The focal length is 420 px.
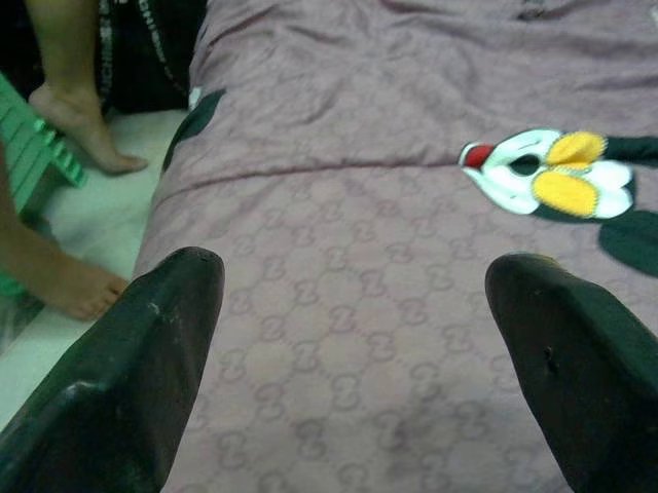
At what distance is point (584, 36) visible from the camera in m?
0.35

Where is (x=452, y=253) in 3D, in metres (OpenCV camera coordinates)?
(0.062, 0.003, 0.218)

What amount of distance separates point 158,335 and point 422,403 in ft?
0.43

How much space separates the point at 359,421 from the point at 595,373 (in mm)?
118

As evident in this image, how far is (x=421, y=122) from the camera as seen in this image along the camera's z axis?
10.85 inches

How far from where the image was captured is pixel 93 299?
28.17 inches

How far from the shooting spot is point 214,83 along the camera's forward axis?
35.6cm

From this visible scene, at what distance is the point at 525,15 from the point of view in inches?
15.06

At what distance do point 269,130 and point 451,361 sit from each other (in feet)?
0.62

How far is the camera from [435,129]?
0.27m

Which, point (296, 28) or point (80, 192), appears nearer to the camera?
point (296, 28)

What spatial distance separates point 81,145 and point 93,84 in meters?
0.13

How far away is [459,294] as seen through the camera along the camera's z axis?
0.20m

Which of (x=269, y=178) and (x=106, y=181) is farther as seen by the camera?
(x=106, y=181)

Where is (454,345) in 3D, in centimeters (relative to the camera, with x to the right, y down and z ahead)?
(5.4, 4.3, 18.4)

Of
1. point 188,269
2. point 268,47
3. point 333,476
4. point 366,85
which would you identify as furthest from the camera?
point 268,47

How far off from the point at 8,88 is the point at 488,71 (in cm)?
83.3

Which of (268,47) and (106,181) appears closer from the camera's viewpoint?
(268,47)

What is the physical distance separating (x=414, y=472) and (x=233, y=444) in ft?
0.23

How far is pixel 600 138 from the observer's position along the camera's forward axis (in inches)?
10.50

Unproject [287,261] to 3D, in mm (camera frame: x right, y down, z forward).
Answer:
(-24, 7, 217)

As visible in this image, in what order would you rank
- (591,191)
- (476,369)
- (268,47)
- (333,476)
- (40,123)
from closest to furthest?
(333,476) → (476,369) → (591,191) → (268,47) → (40,123)

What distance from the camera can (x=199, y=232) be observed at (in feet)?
0.78
